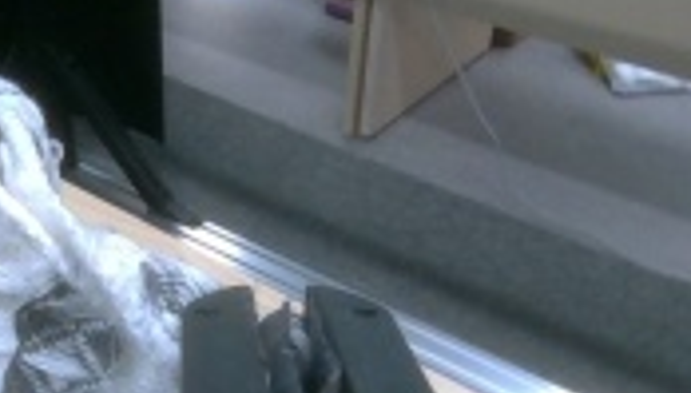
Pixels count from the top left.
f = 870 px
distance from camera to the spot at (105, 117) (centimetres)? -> 159.3 centimetres
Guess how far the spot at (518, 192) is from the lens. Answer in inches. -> 69.9 inches
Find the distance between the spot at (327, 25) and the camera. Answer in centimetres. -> 233.6 centimetres
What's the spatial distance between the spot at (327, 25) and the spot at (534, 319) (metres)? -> 1.126 metres
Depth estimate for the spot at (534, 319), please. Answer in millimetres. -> 1488 millimetres
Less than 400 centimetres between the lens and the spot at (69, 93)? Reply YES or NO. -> YES
